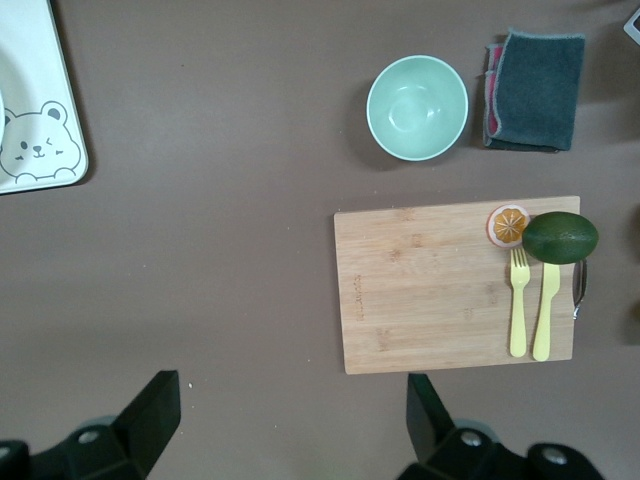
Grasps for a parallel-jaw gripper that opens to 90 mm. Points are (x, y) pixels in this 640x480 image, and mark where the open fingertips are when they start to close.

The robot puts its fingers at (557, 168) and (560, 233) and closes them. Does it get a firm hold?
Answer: No

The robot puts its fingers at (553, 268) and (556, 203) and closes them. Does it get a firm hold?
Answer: Yes

